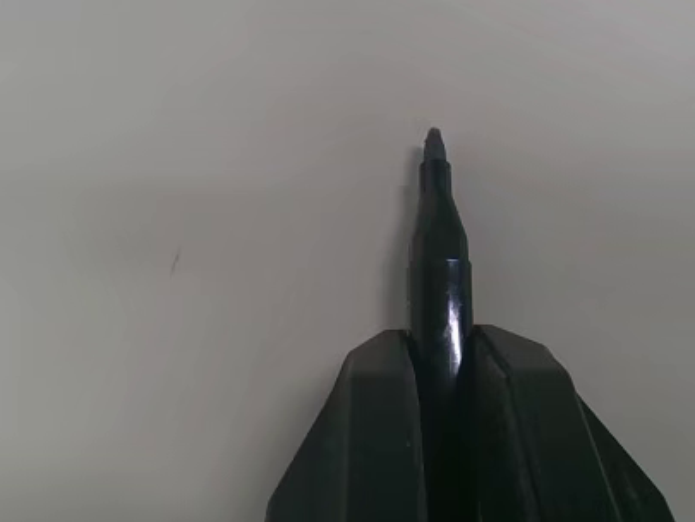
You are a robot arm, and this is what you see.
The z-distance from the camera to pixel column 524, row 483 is 62 millimeters.
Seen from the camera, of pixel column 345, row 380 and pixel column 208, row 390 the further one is pixel column 208, row 390.
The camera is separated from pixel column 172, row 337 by 108 millimeters.
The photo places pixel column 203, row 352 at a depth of 106 millimeters.
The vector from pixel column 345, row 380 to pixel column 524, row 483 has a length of 24 millimeters.
